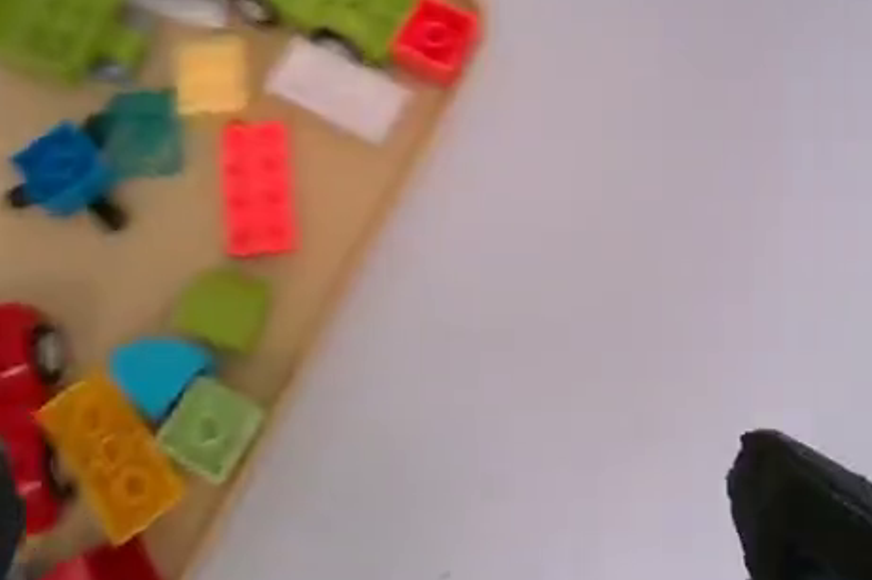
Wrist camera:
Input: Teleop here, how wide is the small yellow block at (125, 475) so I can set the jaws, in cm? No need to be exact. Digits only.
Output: 3
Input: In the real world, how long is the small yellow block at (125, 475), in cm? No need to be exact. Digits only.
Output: 6
